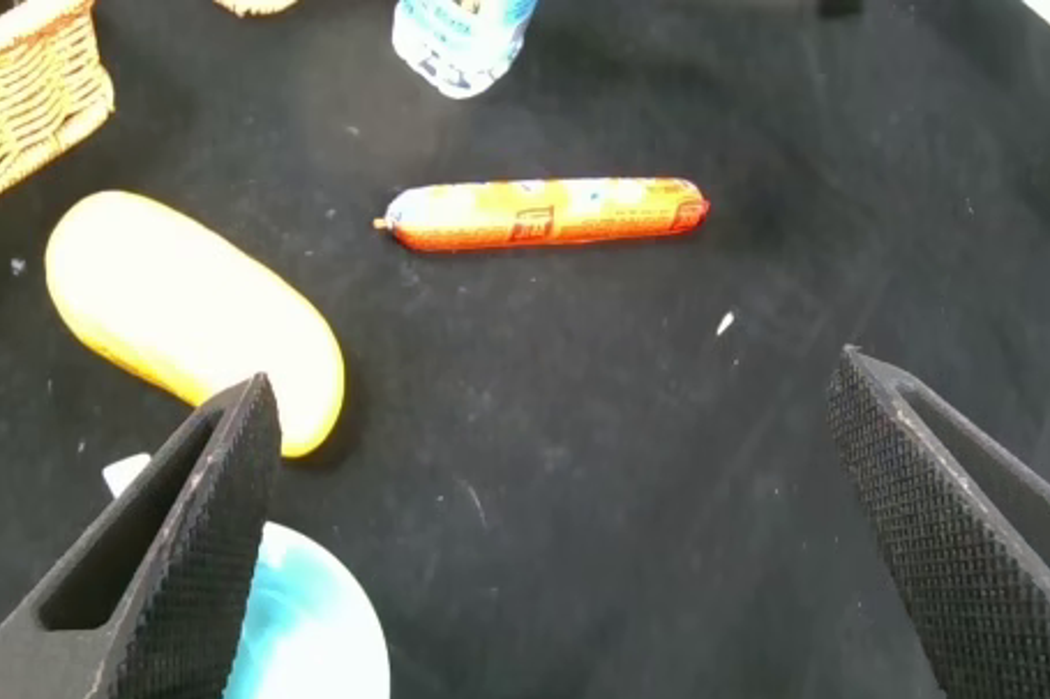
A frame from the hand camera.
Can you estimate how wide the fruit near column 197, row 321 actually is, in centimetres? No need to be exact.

5 centimetres

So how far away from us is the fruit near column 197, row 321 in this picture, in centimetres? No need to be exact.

25 centimetres

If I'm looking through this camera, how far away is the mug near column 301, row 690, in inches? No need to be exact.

10 inches

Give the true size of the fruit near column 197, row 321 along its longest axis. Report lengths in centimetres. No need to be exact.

11 centimetres

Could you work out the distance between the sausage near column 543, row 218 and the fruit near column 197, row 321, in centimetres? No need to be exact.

16 centimetres

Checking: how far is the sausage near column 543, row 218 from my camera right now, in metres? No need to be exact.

0.34 metres

